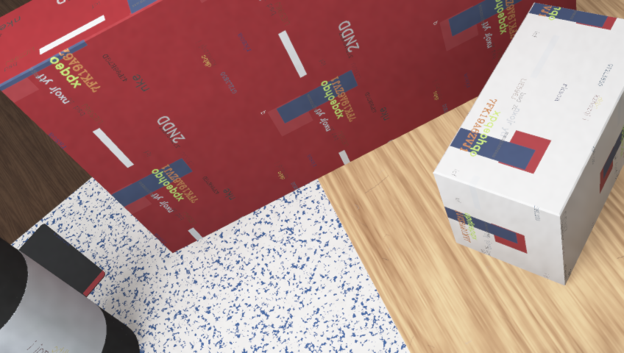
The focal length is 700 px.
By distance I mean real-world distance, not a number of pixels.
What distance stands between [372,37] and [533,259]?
155 mm

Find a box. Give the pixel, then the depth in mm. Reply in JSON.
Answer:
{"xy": [540, 143], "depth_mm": 350}

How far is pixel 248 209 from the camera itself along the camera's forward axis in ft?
1.58

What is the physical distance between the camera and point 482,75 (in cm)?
46.3

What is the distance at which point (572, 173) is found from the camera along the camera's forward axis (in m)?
0.34

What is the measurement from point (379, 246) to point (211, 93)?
0.467ft

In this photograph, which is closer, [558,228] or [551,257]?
[558,228]

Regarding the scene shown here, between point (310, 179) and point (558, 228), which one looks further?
point (310, 179)

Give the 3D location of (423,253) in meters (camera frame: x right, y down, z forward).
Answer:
(0.068, 0.047, 0.428)

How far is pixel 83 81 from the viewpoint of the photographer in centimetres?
35.9

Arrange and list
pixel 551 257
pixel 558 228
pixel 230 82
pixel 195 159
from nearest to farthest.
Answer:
pixel 558 228 → pixel 551 257 → pixel 230 82 → pixel 195 159

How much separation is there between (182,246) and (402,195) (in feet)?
0.52

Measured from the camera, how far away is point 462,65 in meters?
0.45

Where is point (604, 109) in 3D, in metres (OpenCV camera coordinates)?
(0.146, -0.034, 0.349)

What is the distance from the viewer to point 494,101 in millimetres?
373

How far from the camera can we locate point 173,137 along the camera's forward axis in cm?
40.9

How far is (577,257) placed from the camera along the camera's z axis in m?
0.39

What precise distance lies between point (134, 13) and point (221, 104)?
0.262 ft
